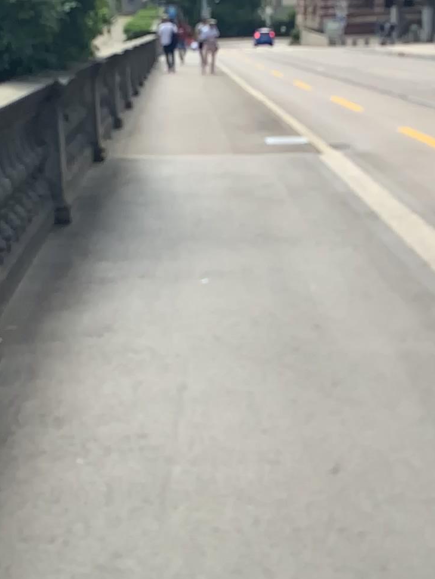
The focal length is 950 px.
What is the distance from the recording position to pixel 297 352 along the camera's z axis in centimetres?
405

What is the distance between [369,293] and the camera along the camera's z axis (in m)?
4.76

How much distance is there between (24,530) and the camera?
8.99 feet

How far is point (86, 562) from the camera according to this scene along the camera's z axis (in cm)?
259

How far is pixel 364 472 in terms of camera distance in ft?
10.00

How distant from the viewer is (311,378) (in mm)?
3781

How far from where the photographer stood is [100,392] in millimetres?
3677

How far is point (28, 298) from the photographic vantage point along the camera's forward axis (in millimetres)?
4837
